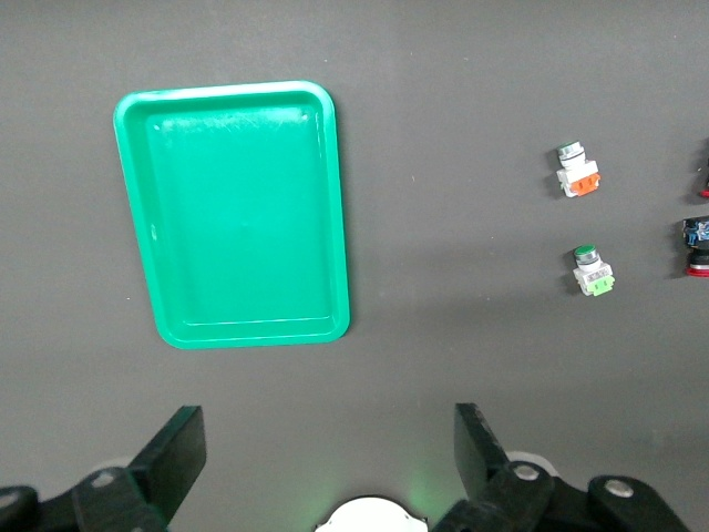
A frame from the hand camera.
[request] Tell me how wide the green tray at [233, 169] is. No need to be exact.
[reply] 0.26 m
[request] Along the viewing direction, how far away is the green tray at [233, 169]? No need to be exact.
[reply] 0.55 m
